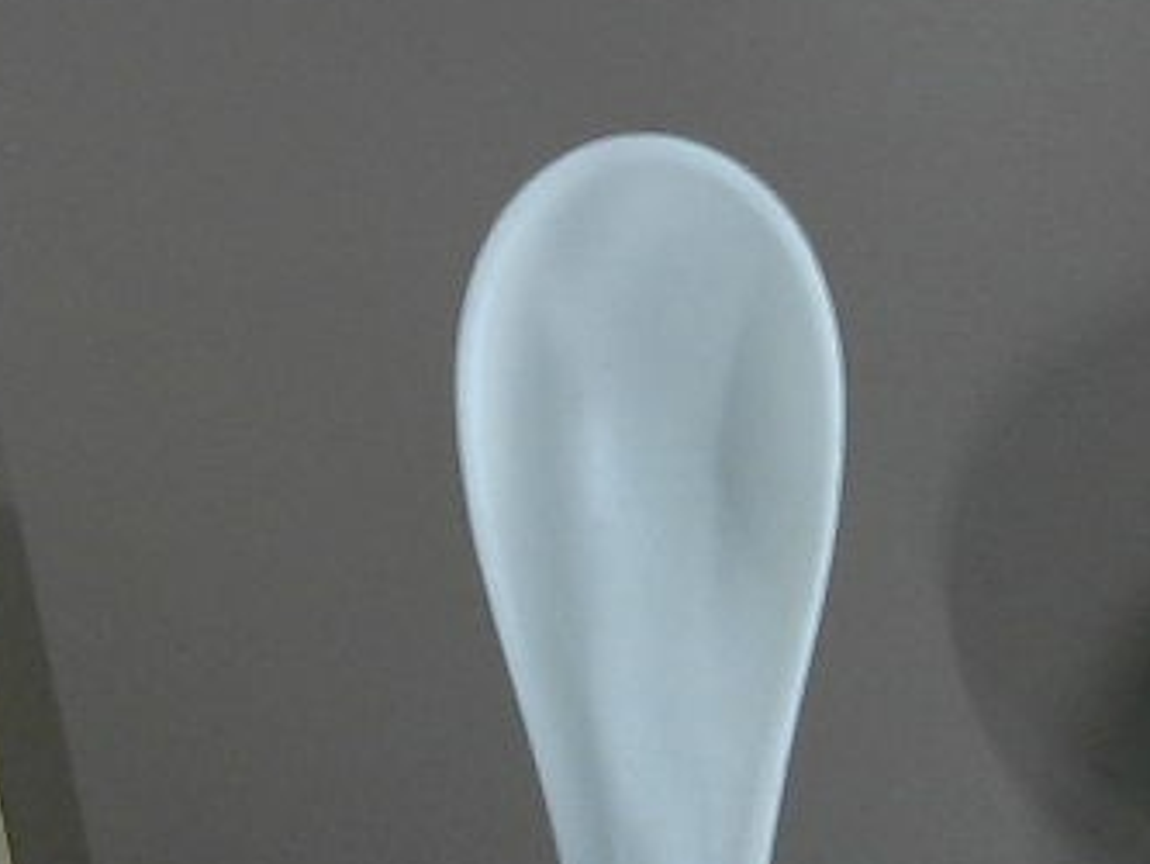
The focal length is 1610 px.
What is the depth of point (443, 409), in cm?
34.9
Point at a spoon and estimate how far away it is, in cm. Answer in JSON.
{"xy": [644, 336], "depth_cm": 17.8}
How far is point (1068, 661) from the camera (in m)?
0.35
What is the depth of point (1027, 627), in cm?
35.1
